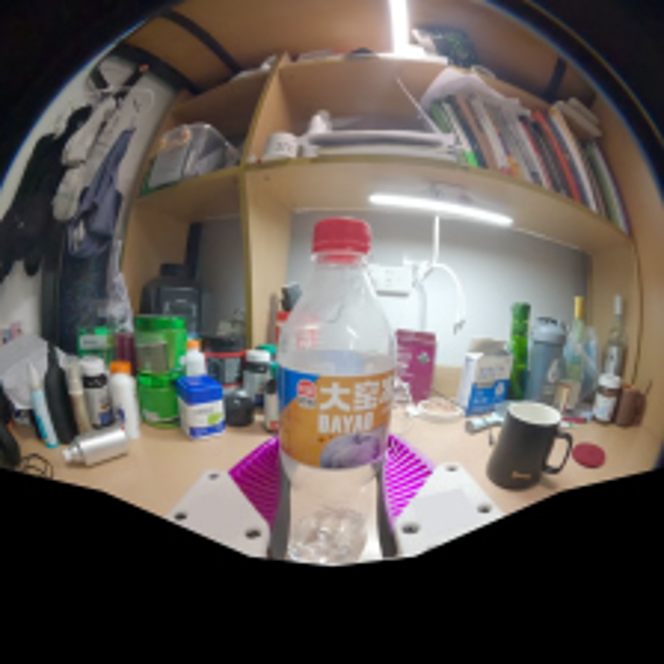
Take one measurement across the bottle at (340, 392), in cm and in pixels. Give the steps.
Physical size ≈ 4.3 cm
Endpoints: (280, 392), (389, 392)
Size in pixels = 389 - 280 = 109 px
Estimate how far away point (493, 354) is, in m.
0.490
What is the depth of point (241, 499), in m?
0.071
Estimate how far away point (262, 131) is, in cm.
41.9
